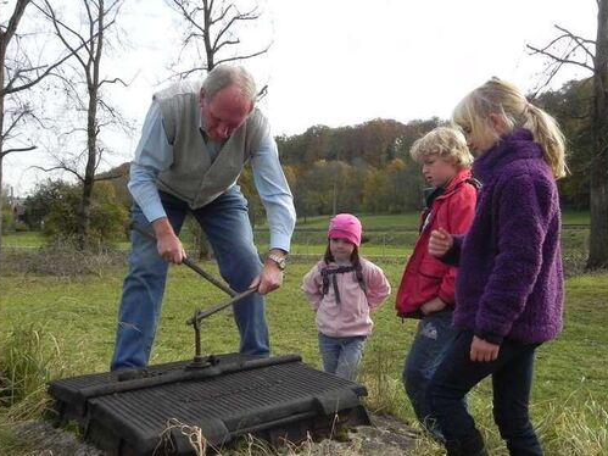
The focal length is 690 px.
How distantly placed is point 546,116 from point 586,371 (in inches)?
206

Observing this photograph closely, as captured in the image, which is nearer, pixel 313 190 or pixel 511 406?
pixel 511 406

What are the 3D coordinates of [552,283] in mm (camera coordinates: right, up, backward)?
(913, -204, -2552)

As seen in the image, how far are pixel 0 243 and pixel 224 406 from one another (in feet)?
48.8

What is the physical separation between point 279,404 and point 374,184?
63.5 m

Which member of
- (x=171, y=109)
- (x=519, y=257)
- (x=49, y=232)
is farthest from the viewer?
(x=49, y=232)

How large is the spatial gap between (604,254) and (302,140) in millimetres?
50413

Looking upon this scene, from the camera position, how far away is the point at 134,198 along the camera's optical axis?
3260mm

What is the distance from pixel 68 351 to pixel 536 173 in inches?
113

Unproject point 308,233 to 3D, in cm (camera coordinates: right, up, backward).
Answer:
(31, -36, -4516)

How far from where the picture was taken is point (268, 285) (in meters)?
3.16

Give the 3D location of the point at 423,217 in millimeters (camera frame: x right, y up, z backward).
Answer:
(629, 55, -3653)

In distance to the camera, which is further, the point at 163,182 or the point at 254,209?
the point at 254,209

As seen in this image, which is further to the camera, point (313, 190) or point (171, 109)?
point (313, 190)

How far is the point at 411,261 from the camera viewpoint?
348cm

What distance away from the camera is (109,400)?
265 centimetres

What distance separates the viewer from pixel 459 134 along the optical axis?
3.54m

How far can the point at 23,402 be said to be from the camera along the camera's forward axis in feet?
10.3

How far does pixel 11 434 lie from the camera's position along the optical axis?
109 inches

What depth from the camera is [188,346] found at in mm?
7609

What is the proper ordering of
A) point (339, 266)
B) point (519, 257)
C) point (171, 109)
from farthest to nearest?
point (339, 266) → point (171, 109) → point (519, 257)

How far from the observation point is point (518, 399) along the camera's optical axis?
2639mm

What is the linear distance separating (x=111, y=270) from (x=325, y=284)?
44.6ft
